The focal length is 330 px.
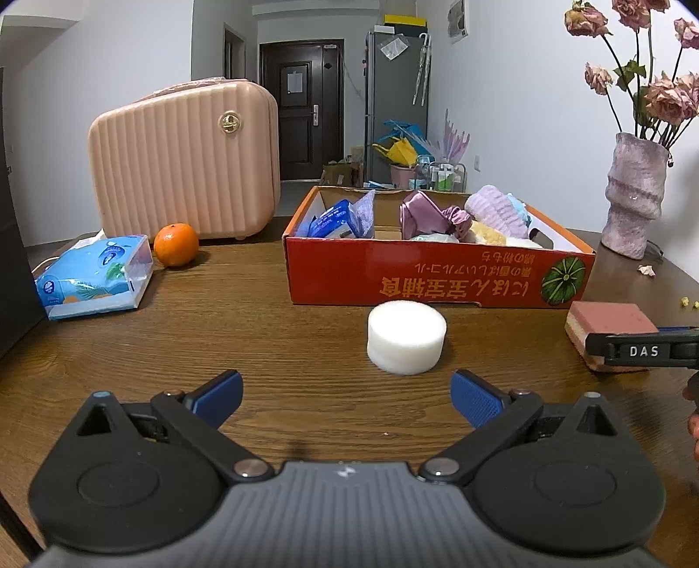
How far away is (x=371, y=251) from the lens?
11.17 inches

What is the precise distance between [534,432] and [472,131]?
2.06m

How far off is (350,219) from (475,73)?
189.1cm

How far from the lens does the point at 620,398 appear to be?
7.61 inches

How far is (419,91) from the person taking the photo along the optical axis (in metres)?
2.50

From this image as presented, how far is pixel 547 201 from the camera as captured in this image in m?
1.07

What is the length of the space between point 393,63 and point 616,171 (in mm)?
2623

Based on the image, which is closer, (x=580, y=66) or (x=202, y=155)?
(x=202, y=155)

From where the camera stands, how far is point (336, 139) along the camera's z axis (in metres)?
4.30

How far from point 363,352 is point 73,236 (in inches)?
146.19

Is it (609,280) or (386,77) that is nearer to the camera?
(609,280)

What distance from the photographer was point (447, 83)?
2.01 meters

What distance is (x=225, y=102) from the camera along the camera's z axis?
1.162 feet

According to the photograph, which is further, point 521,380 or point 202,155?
point 202,155

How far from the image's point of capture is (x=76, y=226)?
2446 mm

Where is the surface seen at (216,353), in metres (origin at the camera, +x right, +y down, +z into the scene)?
(-0.110, 0.051, 0.254)

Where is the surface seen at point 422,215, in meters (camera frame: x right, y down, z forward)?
(0.078, -0.081, 0.333)
